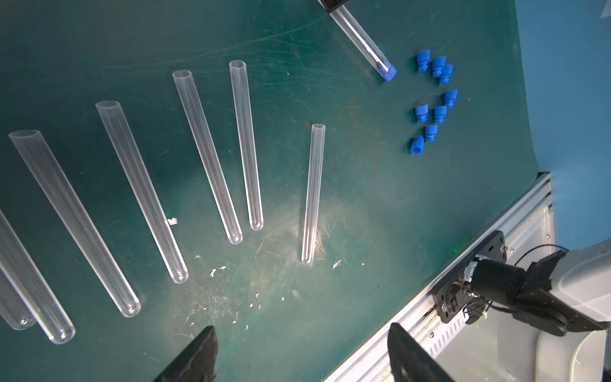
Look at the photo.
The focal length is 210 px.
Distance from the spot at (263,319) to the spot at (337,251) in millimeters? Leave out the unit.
114
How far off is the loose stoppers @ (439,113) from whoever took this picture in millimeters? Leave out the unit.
315
